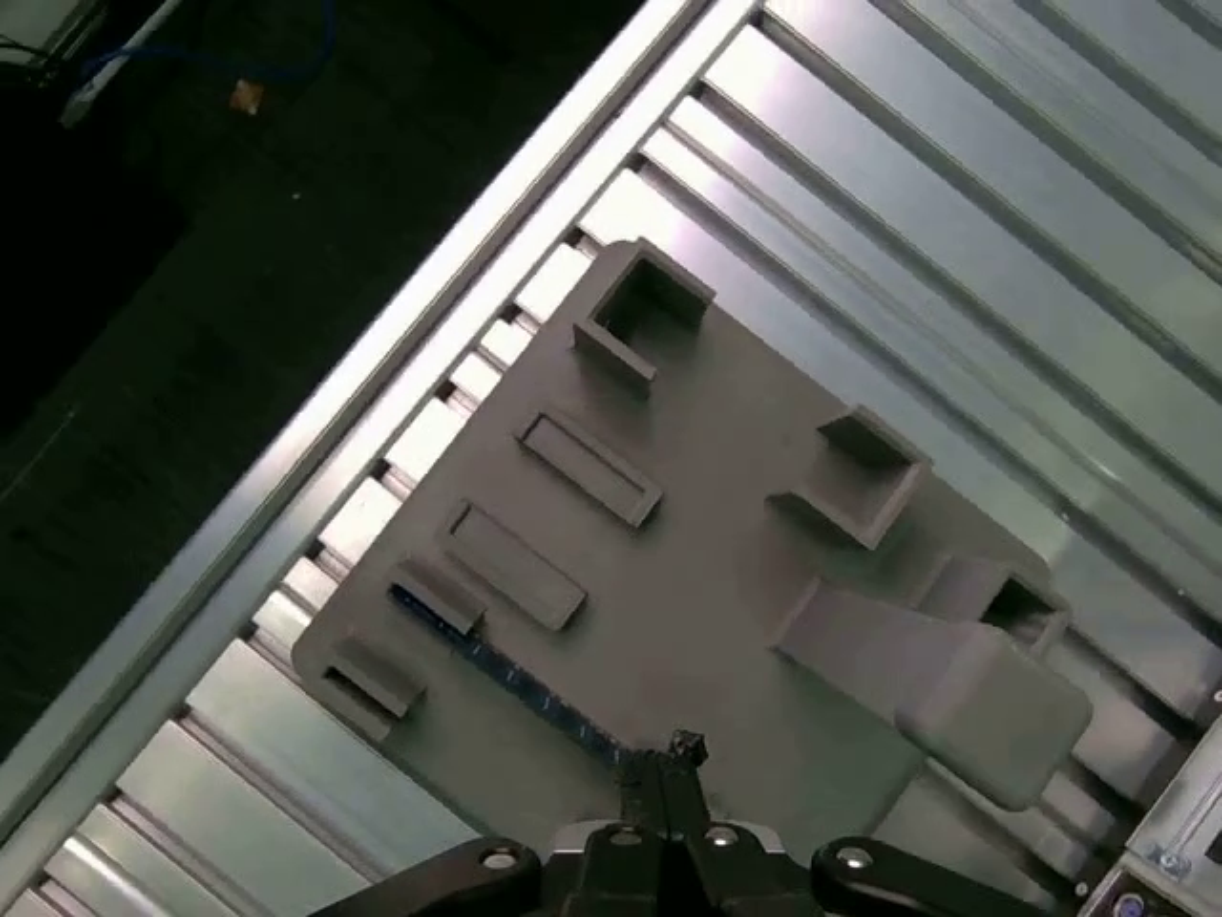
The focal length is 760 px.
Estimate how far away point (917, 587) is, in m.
0.289
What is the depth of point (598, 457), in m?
0.278
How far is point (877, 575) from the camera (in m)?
0.290
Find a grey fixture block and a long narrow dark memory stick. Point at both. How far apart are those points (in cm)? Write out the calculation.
Grey fixture block: at (684, 583), depth ≈ 28.7 cm
Long narrow dark memory stick: at (482, 654), depth ≈ 26.8 cm
Difference across the image ≈ 7.7 cm
Depth difference = 28.7 − 26.8 = 1.9 cm
Total distance = √(difference across the image² + depth difference²) = √(7.7² + 1.9²) = 7.9 cm
